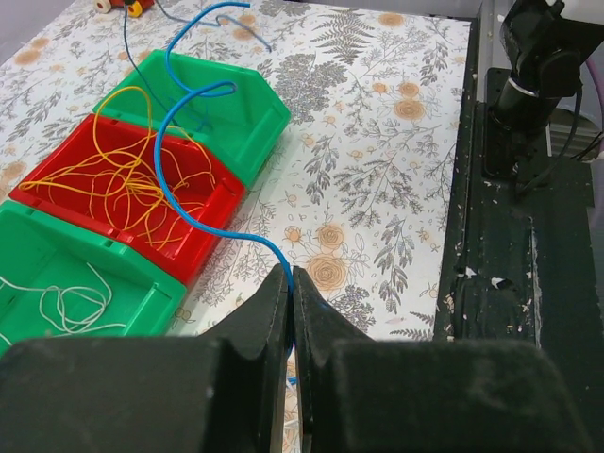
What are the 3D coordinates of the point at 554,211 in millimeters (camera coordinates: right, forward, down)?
(278, 391, -19)

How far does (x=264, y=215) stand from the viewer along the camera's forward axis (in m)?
0.407

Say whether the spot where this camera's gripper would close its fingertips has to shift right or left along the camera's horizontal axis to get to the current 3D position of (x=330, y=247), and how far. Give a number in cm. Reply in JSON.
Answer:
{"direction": "right", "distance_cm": 3.9}

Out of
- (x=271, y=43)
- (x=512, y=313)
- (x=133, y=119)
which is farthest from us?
(x=271, y=43)

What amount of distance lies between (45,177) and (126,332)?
17.9 centimetres

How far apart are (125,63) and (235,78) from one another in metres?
0.258

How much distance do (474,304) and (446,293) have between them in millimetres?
26

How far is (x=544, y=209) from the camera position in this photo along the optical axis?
1.292 feet

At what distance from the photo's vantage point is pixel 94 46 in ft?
1.971

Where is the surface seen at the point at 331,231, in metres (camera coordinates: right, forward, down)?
(0.039, 0.392, 0.002)

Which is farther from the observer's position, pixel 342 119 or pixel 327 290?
pixel 342 119

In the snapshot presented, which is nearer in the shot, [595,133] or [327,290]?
[327,290]

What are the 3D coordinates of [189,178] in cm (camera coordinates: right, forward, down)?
(-11.4, 39.9, -5.5)

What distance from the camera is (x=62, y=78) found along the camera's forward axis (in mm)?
559

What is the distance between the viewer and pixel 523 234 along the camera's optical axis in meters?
0.381

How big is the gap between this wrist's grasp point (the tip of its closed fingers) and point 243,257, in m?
0.238

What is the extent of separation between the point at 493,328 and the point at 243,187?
0.276 meters

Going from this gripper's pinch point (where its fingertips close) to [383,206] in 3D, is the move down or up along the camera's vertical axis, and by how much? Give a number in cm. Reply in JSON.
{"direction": "up", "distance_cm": 4.4}

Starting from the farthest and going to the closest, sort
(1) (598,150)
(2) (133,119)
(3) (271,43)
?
(3) (271,43) → (1) (598,150) → (2) (133,119)

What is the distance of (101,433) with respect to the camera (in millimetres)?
29

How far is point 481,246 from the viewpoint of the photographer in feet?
1.241

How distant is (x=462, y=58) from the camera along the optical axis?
0.538 metres

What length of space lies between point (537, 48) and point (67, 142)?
470 millimetres

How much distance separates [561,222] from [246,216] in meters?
0.333

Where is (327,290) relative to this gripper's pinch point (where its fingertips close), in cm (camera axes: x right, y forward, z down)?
(3.4, 20.9, 4.0)

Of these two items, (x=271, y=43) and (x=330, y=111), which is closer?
(x=330, y=111)

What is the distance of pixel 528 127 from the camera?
43.3 centimetres
